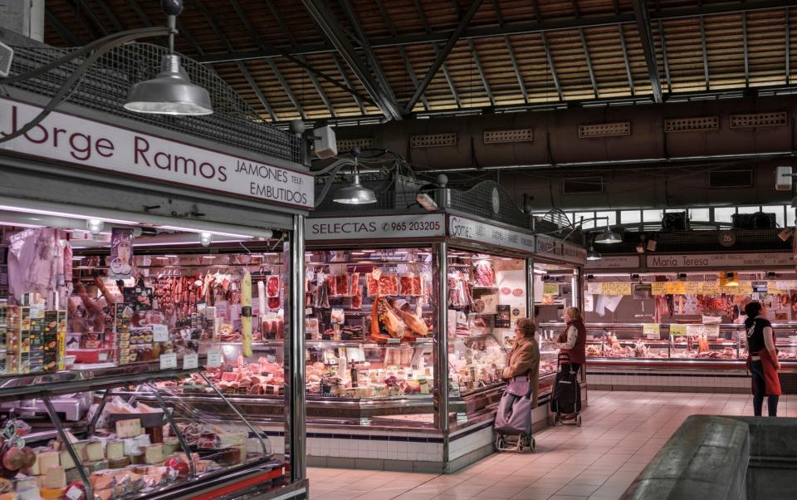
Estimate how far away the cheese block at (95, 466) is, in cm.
441.4
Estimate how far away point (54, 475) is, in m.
4.137
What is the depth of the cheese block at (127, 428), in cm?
480.9
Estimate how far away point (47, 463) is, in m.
4.188
